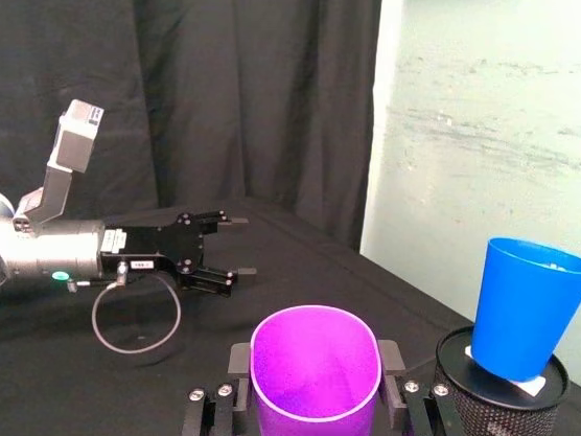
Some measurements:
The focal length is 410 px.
- the depth at the purple cup @ x=312, y=381 (millimeters)? Digits only.
= 173
- the depth at the blue cup @ x=527, y=307 (millimeters)? Digits only.
= 248
- the depth at the spot at pixel x=166, y=171 (millimeters)? Digits only.
= 843
- the depth at the spot at pixel x=384, y=327 (millimeters)? Digits only.
= 488
- the depth at the spot at pixel x=372, y=141 (millimeters)? Digits only.
= 980
